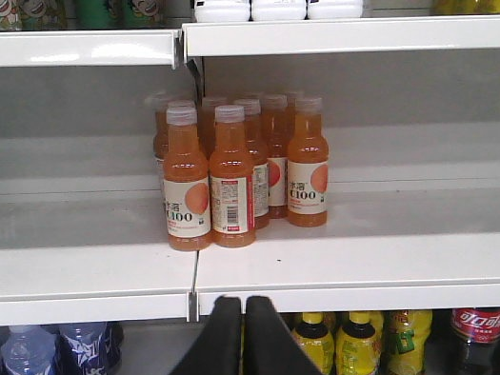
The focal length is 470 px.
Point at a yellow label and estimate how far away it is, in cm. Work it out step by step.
Pixel: (356, 359)
Endpoints: (336, 369), (375, 372)
Span in pixels = sqrt((375 - 336)**2 + (372 - 369)**2) = 39 px
Actual span ~ 5.6 cm
Distance from the camera = focal length * actual span / span in pixels = 470 * 5.6 / 39 = 67.5 cm
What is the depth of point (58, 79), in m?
0.81
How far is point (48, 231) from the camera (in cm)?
74.7
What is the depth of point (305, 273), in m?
0.60
